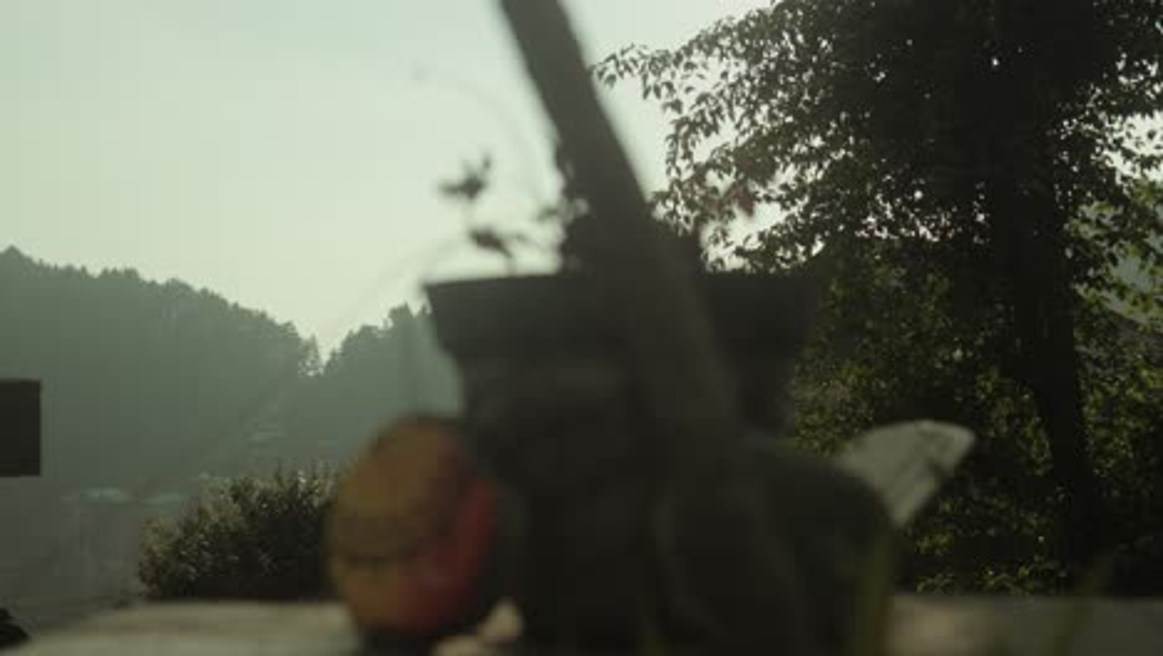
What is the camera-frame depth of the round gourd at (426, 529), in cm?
194.2
